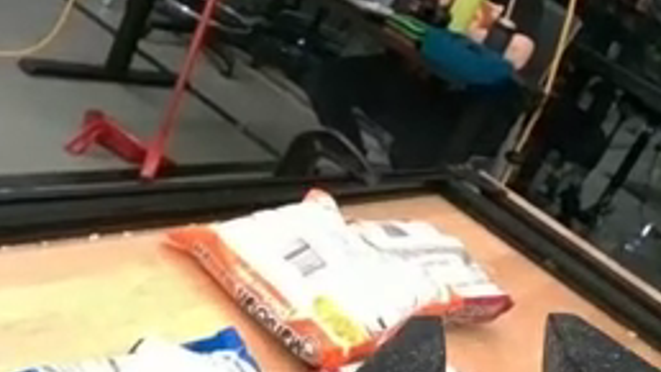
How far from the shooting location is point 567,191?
3.476 meters

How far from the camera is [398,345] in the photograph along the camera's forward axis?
0.309 ft

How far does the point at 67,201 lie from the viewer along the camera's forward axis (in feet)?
1.479

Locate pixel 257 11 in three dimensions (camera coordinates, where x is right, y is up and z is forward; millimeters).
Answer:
(-295, 728, 3536)

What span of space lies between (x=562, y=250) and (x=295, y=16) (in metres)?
2.815

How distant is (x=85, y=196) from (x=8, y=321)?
10.8 centimetres

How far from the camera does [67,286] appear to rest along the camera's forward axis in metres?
0.411

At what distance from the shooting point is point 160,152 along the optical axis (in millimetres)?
2451

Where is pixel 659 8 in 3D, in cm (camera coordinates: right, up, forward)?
(134.2, 72.0, 326.9)

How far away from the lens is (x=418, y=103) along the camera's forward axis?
8.129 ft

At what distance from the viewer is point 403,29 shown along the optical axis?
2202 mm

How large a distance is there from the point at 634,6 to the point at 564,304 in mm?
2921

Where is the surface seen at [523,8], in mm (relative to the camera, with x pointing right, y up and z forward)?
(608, 551, 2554)

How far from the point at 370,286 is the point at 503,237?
343 millimetres

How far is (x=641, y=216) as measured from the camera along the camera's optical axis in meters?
3.341

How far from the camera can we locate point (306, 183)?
0.648 m

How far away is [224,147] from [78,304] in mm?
2452
